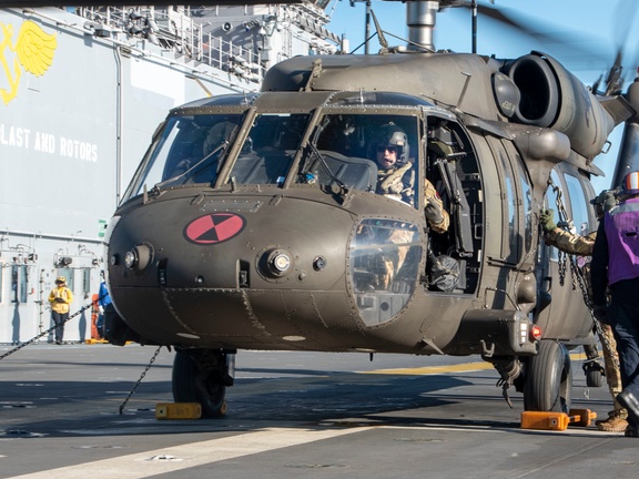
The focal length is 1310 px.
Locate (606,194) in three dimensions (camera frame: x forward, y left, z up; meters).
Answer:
(12.50, -2.75, 0.43)

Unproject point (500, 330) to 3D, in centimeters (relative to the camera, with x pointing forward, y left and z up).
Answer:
(1018, -141, -71)

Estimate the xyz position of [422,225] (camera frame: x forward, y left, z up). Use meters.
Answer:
(9.95, -0.78, 0.11)

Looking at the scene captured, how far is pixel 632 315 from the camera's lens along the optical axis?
405 inches

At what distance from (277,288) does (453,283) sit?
184 cm

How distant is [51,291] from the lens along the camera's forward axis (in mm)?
36825

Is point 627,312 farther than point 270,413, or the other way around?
point 270,413

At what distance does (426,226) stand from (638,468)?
9.02 ft

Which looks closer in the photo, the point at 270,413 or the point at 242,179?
the point at 242,179

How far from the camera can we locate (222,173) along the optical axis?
10.0 meters

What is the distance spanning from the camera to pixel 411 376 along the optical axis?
61.1ft

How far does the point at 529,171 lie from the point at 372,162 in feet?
7.59

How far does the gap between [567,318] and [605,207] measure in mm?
1185

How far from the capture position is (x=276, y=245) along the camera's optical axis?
908cm

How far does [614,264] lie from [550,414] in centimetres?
134

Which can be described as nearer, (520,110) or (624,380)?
(624,380)

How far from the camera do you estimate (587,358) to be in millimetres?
15486

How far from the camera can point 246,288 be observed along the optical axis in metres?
9.06

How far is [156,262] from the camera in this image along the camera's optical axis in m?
9.31

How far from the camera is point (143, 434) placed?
10.1 metres

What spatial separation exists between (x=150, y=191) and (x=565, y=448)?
12.0ft
